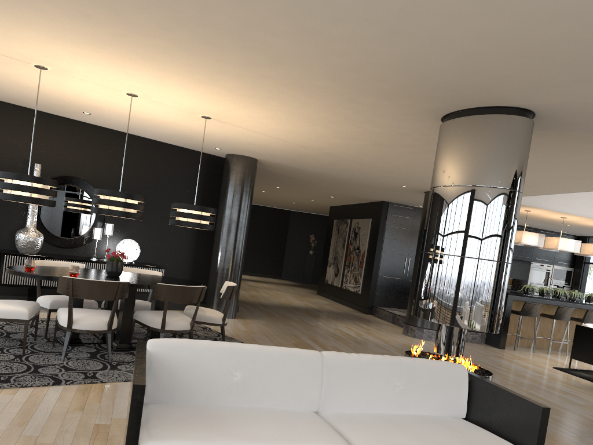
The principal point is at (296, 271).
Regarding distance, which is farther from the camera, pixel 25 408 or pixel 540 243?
pixel 540 243

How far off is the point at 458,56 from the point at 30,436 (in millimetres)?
3590

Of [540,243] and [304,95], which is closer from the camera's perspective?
[304,95]

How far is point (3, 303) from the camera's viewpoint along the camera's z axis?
4847 mm

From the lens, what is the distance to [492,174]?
13.7 feet

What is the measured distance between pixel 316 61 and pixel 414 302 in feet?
7.46

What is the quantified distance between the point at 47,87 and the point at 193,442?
5.10 meters

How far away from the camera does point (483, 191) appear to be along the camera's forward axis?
13.8ft

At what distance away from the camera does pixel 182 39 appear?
12.1 ft

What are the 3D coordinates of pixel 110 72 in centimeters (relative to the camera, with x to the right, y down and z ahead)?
(-174, -186, 477)

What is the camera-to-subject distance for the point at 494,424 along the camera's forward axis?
2.89m

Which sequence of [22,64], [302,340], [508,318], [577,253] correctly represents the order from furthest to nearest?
[577,253], [508,318], [302,340], [22,64]

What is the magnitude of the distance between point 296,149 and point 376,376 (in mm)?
4948

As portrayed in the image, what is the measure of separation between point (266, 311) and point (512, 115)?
6865 mm

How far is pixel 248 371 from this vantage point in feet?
9.01

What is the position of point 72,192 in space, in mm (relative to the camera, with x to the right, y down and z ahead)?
(-3280, -1155, 7490)

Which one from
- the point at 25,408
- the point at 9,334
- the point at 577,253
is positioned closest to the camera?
the point at 25,408

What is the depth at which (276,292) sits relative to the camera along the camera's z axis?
14563mm

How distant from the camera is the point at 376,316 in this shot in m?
12.0

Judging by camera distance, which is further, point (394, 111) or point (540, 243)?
point (540, 243)

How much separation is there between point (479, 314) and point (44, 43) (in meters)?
4.23

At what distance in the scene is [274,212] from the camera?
19.8 metres

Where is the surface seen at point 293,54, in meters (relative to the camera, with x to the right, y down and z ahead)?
(-0.02, -1.56, 3.68)
